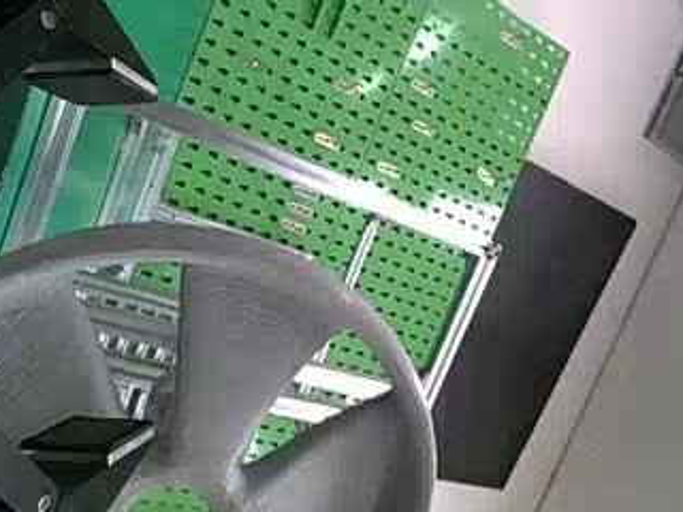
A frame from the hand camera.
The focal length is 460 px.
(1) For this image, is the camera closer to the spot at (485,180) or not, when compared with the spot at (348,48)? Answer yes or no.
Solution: No
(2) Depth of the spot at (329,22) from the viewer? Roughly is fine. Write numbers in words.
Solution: One hundred twenty centimetres
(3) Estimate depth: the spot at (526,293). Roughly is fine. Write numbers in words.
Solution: One hundred sixty-four centimetres
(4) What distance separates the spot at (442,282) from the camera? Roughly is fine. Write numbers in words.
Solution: One hundred forty-six centimetres
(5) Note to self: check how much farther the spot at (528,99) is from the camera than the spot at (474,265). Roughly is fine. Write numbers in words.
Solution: Eighty-eight centimetres
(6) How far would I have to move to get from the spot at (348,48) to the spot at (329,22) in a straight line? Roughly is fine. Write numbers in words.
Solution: Eight centimetres
